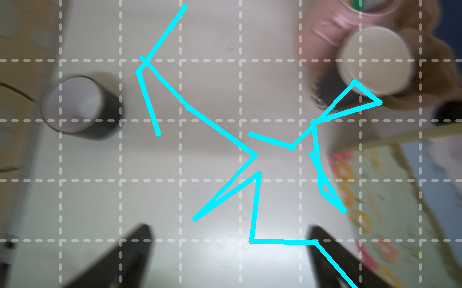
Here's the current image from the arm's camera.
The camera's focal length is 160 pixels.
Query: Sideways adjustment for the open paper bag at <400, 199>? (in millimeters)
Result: right: 199 millimeters
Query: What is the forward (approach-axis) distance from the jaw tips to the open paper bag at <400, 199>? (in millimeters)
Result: 76 millimeters
